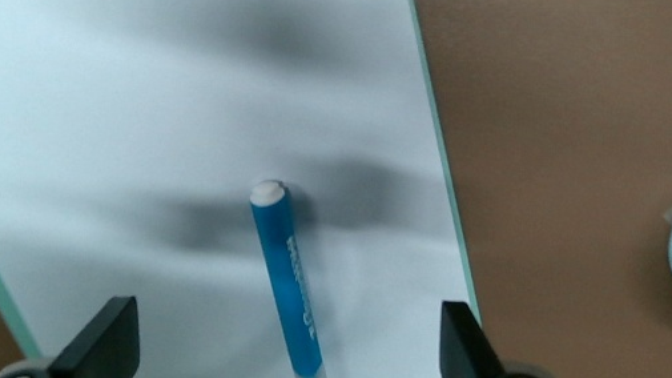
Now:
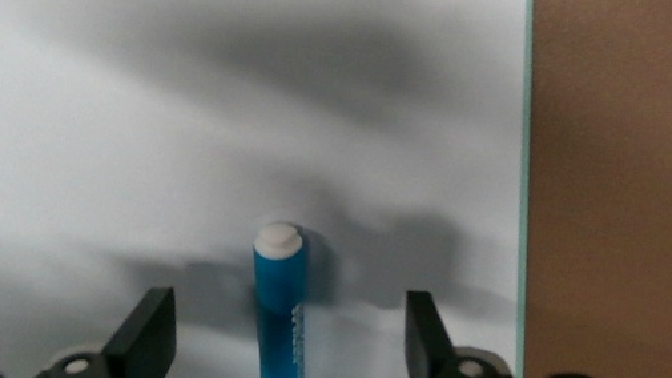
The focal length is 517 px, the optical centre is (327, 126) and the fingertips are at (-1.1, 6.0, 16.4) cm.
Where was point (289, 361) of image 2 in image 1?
[292, 280]
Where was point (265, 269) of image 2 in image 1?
[260, 214]
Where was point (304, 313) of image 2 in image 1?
[296, 242]
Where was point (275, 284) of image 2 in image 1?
[269, 225]
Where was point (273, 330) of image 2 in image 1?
[275, 258]
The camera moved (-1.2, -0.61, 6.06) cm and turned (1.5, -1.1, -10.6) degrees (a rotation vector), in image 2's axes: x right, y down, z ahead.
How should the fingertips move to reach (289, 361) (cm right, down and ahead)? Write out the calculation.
Same point in image 1: (292, 280)
Lens distortion: small
Corrected for the turn = (292, 280) rotated by (-1.5, 1.1, 10.6) degrees = (273, 286)
Shift in y = 286 − 361 = -75 px
Pixels from centre = 286 − 126 = 160 px
Depth = (focal length × move down − pixels from centre × move ahead) ÷ shift = (517 × (-0.61) − 160 × 6.06) ÷ (-75) = (-315.37 − 969.6) ÷ (-75) = -1284.97 ÷ (-75) = 17.1 cm
Right of the camera = (x − centre x) × depth ÷ focal length = (289 − 327) × 17.1 ÷ 517 = -1.3 cm
Down from the camera = (y − centre y) × depth ÷ focal length = (361 − 126) × 17.1 ÷ 517 = 7.8 cm
From the fingertips = (right, down, depth) − fingertips = (-1.3, 7.8, 17.1) − (-1.1, 6.0, 16.4) = (-0.2, 1.8, 0.7) cm
If I closed now, would that point be between the fingertips? no
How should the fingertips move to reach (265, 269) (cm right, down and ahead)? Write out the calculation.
Same point in image 1: (260, 214)
Lens distortion: small
Corrected for the turn = (260, 214) rotated by (-1.5, 1.1, 10.6) degrees = (253, 215)
Shift in y = 215 − 269 = -54 px
Pixels from centre = 215 − 126 = 89 px
Depth = (focal length × move down − pixels from centre × move ahead) ÷ shift = (517 × (-0.61) − 89 × 6.06) ÷ (-54) = (-315.37 − 539.34) ÷ (-54) = -854.71 ÷ (-54) = 15.8 cm
Right of the camera = (x − centre x) × depth ÷ focal length = (265 − 327) × 15.8 ÷ 517 = -1.9 cm
Down from the camera = (y − centre y) × depth ÷ focal length = (269 − 126) × 15.8 ÷ 517 = 4.4 cm
From the fingertips = (right, down, depth) − fingertips = (-1.9, 4.4, 15.8) − (-1.1, 6.0, 16.4) = (-0.8, -1.6, -0.6) cm
If I closed now, would that point be between the fingertips? maybe
